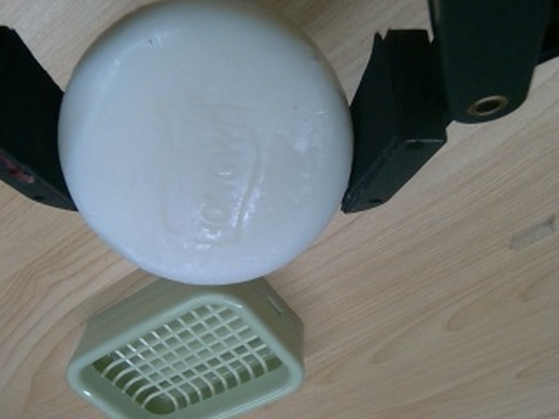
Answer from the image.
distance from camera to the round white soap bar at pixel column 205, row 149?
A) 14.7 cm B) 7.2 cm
B
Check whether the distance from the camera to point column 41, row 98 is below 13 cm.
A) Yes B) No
A
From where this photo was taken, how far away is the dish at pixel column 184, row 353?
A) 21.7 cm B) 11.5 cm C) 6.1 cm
A
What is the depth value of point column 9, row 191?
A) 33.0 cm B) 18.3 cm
B
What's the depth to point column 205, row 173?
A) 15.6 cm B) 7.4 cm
B
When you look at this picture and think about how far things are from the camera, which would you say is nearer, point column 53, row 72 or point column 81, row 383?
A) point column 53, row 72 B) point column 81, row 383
A
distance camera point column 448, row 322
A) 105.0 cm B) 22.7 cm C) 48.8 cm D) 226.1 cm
B
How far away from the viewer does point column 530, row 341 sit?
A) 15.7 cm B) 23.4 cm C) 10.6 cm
B
